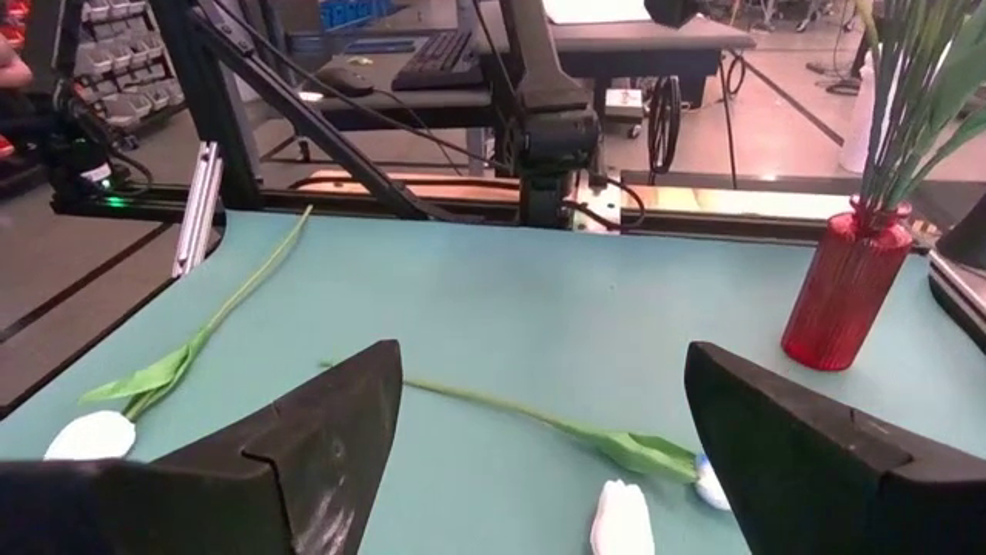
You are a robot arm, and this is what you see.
**Question:** Should the camera swing right or left to bring the thin pale-green flower stem at (139, 406) toward the centre of the view?
**Answer:** Left.

**Question:** Which direction, right or left as seen by the camera, moves the red ribbed vase at (865, 247) horizontally farther from the white tulip at (632, 514)?
**Answer:** Right.

**Question:** Imagine wiping the image blank with a sideways stroke beginning at the left border. Does the red ribbed vase at (865, 247) vanish ahead of the centre point?
**Answer:** No.

**Question:** If the picture were rotated 90 degrees to the left, would the white tulip at (632, 514) sit above or below the thin pale-green flower stem at (139, 406)?
**Answer:** Above.

**Question:** After applying np.flipud to the image, which would appear lower, the white tulip at (632, 514) or the thin pale-green flower stem at (139, 406)?
**Answer:** The thin pale-green flower stem.

